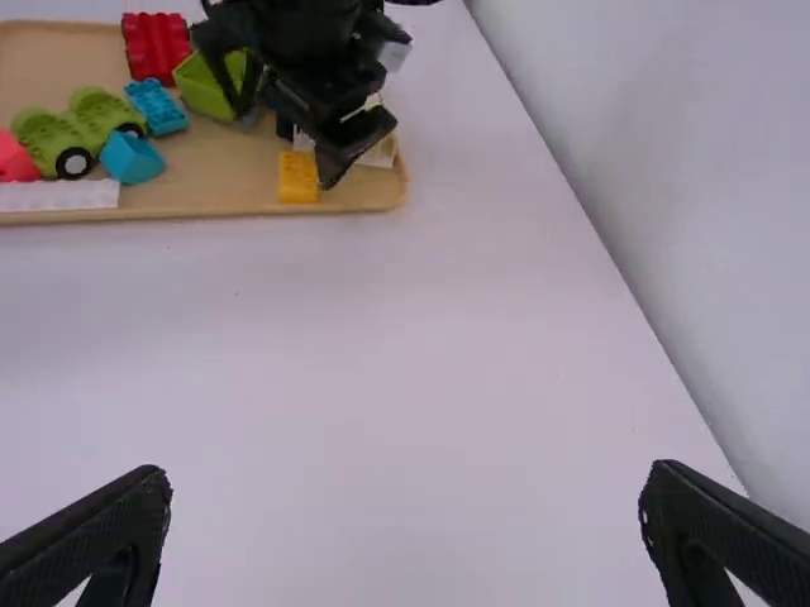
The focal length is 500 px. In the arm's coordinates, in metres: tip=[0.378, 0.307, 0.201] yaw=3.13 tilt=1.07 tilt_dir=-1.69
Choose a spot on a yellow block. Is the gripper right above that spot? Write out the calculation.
Yellow block: at (296, 165)
Going straight down, the gripper lands at: (331, 599)
Error right in the image ≈ -0.061 m
Error up in the image ≈ 0.330 m
Image right, in the arm's axes = (cos(yaw), sin(yaw)) = (cos(3.13), sin(3.13)) = (-1.000, 0.012)
Image up, in the arm's axes = (-sin(yaw), cos(yaw)) = (-0.012, -1.000)
Move = error right × image right + error up × image up = -0.061 × (-1.000, 0.012) + 0.330 × (-0.012, -1.000) = (0.057, -0.331) m
Goal = tip + move = (0.378, 0.307) + (0.057, -0.331) = (0.435, -0.024) m
Distance to move = √(0.057² + (-0.331)²) = 0.336 m
Lined up (within 0.02 m)? 0.336 ≥ 0.02, so no
